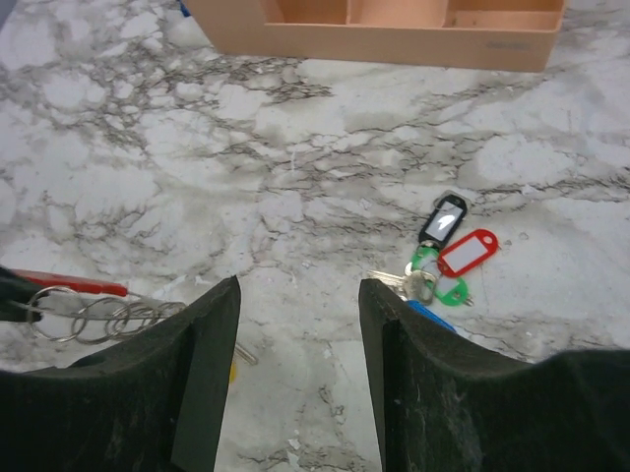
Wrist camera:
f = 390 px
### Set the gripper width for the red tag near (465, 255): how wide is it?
0.021 m.

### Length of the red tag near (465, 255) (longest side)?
0.048 m.

